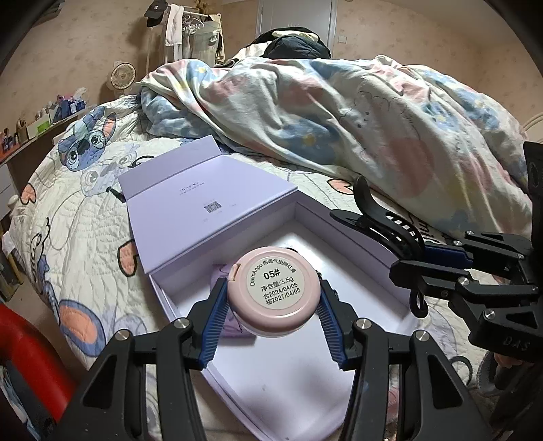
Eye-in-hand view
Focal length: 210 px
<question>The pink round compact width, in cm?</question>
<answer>approximately 4.6 cm</answer>
